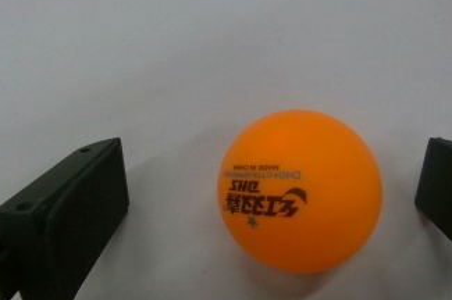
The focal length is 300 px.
Prompt: Does the glossy orange plastic ping-pong ball measure less than 0.05 m from side to side? Return a boolean.
Response: true

Prompt: Checking: how far is the glossy orange plastic ping-pong ball from my camera right now in metres? Leave out the unit.
Response: 0.06

